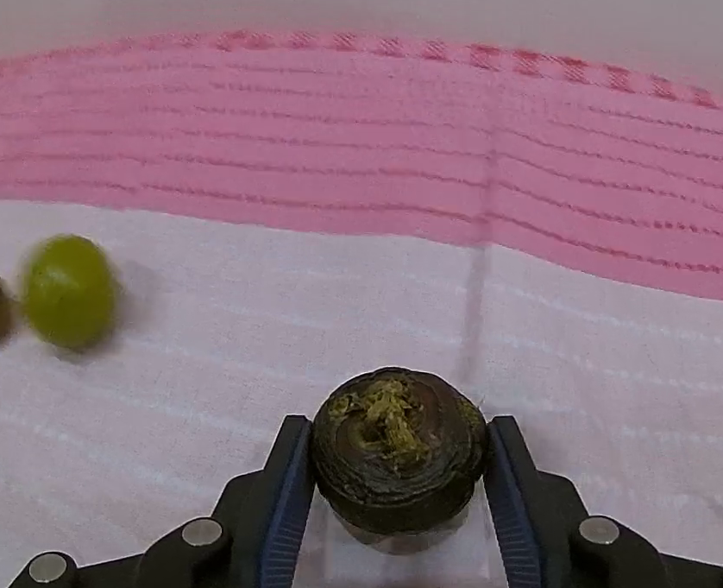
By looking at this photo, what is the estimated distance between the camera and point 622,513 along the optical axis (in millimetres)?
120

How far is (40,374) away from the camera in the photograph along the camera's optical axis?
0.156 m

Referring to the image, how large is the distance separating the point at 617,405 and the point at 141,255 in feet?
0.555

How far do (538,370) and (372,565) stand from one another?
7.2 cm

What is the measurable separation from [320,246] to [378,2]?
0.165 meters

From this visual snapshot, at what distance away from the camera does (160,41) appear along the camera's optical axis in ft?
0.955

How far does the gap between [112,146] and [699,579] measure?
26.8 centimetres

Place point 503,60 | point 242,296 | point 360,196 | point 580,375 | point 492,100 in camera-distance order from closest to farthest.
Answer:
1. point 580,375
2. point 242,296
3. point 360,196
4. point 492,100
5. point 503,60

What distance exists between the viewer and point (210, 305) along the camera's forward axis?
0.170 meters

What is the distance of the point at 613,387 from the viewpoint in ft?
0.470

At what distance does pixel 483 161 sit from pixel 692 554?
0.161 m

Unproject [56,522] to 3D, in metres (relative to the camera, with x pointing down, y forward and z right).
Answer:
(0.065, 0.125, -0.089)

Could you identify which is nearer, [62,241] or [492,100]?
[62,241]

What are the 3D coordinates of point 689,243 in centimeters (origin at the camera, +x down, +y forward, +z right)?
(-2.0, 17.7, 12.6)

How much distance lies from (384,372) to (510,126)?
0.503 ft

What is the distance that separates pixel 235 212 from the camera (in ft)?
0.644

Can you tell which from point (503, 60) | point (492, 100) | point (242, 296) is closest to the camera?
point (242, 296)

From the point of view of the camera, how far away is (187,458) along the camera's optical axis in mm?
138

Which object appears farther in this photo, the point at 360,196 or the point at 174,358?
the point at 360,196

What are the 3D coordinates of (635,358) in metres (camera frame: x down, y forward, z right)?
(0.020, 0.149, 0.084)

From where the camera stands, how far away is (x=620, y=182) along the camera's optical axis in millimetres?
198

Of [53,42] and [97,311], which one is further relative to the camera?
[53,42]

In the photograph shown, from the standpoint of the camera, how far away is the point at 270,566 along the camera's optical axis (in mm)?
73
